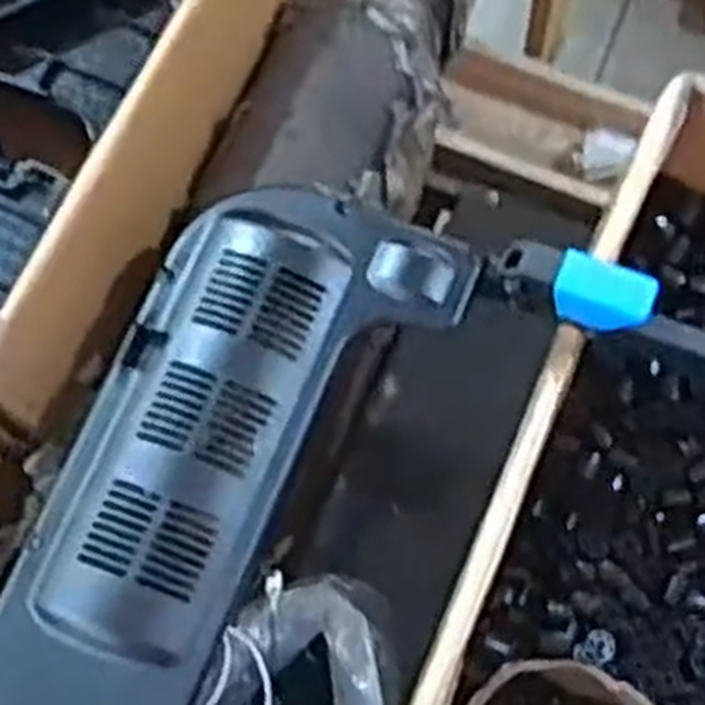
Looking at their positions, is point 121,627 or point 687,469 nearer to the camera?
point 121,627

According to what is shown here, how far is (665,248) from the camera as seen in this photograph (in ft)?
2.90

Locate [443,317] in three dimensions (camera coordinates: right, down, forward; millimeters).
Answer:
(51, -19, 696)

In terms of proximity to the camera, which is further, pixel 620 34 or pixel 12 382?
pixel 620 34

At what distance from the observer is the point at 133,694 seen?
0.64 metres

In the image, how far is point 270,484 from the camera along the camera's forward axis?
0.67 m

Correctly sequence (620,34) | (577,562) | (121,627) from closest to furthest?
1. (121,627)
2. (577,562)
3. (620,34)

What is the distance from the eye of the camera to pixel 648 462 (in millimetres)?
863

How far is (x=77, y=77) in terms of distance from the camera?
2.992 feet

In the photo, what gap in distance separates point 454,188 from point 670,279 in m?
0.19

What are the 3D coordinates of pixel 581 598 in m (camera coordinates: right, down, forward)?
(0.155, 0.167, 0.832)

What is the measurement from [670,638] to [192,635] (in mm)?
350

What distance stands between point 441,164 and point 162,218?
0.930 ft

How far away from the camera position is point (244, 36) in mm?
786

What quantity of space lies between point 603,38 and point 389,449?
3.474 ft

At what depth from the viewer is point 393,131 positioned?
31.25 inches

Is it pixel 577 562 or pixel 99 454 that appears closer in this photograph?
pixel 99 454

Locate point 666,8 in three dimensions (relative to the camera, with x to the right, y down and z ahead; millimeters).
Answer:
(451, -492, 1776)

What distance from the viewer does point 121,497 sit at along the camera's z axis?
0.66 meters

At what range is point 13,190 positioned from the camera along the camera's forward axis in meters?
0.89

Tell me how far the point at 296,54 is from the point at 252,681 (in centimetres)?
38.6

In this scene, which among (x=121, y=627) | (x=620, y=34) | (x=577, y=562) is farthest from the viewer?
(x=620, y=34)

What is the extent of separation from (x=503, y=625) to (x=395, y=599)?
81 millimetres
